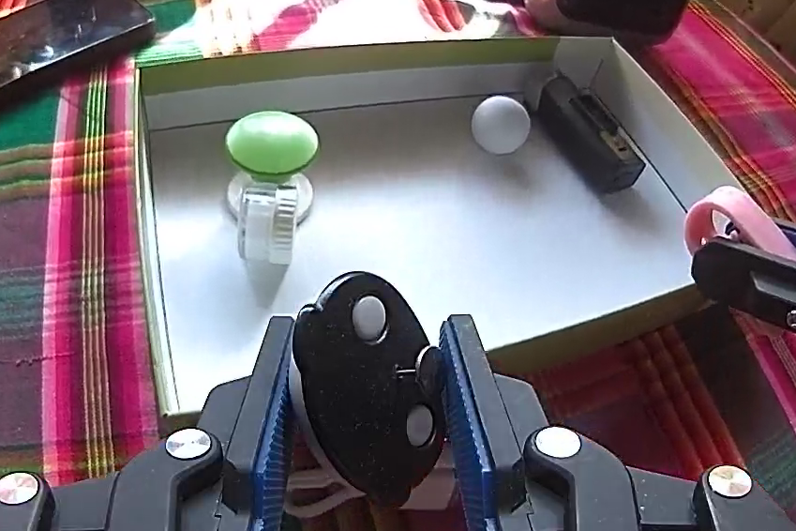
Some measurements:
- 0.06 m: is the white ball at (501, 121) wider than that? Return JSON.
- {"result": false}
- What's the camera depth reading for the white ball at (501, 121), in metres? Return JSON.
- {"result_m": 0.247}
